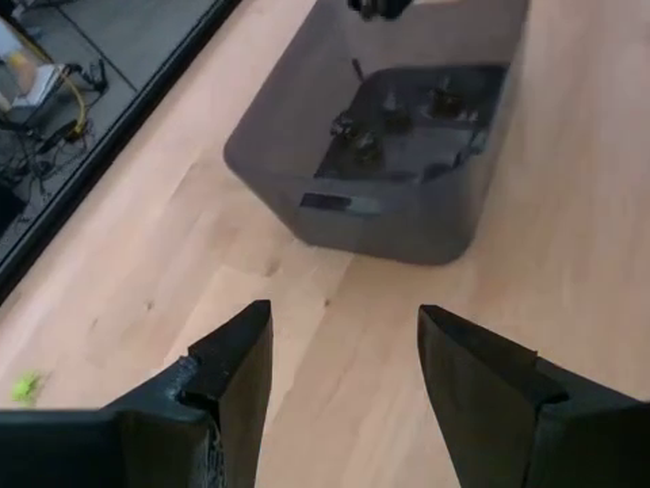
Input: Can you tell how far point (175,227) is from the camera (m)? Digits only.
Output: 0.358
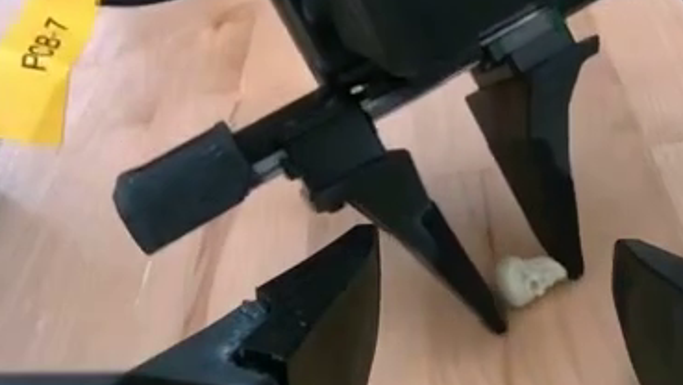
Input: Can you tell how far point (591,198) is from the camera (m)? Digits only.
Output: 0.215
